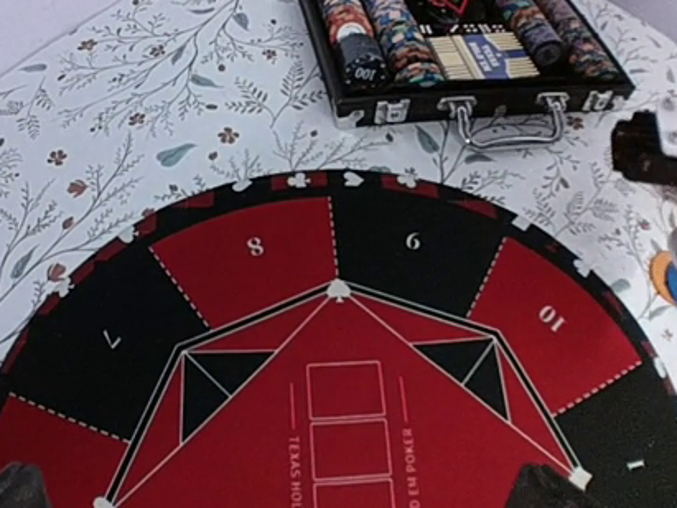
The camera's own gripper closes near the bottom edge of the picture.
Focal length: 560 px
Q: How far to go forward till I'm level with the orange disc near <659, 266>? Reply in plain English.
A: Along where the gripper points, the separation between its tips and the orange disc near <659, 266> is 260 mm.
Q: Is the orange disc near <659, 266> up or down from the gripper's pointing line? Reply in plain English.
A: In the gripper's own frame, pointing straight at the orange disc near <659, 266> requires the gripper to move down.
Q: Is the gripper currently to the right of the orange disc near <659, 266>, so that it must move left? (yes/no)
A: No.
